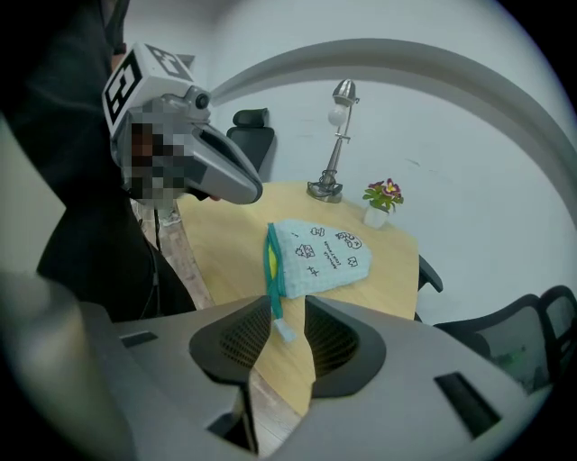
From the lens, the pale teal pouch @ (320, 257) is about 0.203 meters away.
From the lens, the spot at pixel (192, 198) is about 0.353 meters away.
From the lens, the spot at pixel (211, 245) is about 0.232 meters away.
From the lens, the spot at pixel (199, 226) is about 0.265 meters away.
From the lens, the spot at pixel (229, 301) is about 0.160 meters away.
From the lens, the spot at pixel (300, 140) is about 0.811 meters away.
